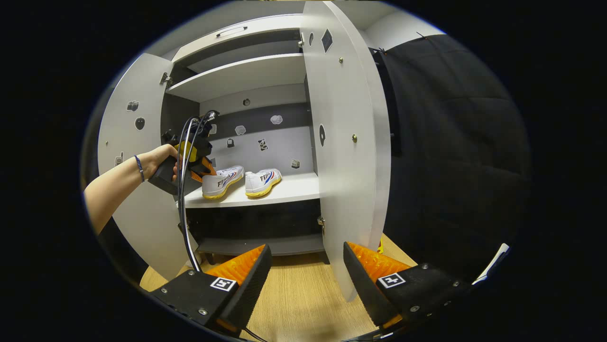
Operator: distance camera the spot at (x=296, y=139)
Use inches. Return JSON.
Robot: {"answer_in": 24}
Operator: Work out how far the yellow sole @ (x=216, y=196) is from the spot at (x=230, y=105). Use inches. Return JSON.
Robot: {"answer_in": 18}
Operator: Find the distance between the yellow sole @ (x=216, y=196) and the camera. Use inches. Return JSON.
Robot: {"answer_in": 15}
Operator: Need depth of the spot at (x=365, y=132) from the camera. Use inches. Return JSON.
Robot: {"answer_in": 4}
